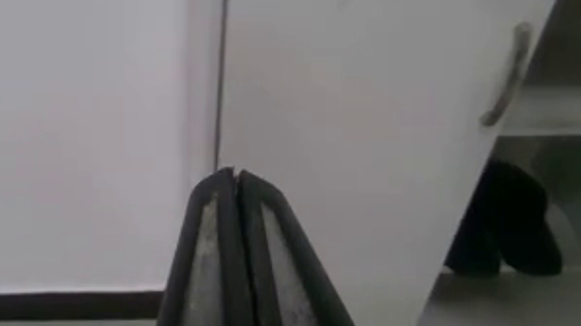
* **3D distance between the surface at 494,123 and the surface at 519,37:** 0.074m
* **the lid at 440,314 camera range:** not in this picture
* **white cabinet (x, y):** 344,115
